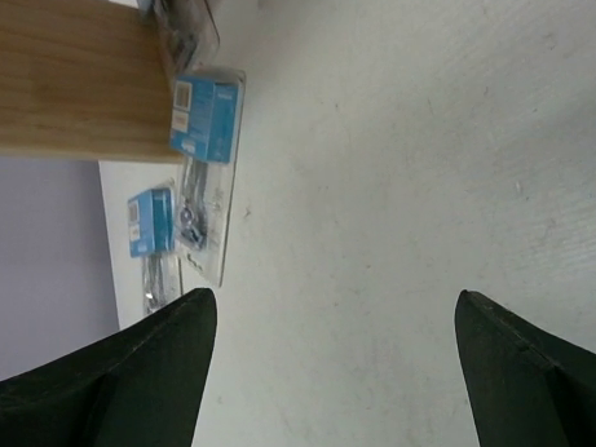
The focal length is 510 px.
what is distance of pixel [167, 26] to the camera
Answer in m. 0.534 meters
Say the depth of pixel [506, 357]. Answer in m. 0.100 meters
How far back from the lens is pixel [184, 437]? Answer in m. 0.123 meters
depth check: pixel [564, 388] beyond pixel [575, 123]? no
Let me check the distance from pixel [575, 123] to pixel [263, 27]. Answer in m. 0.274 meters
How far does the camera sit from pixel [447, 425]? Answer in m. 0.267 meters
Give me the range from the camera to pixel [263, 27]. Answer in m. 0.410 meters
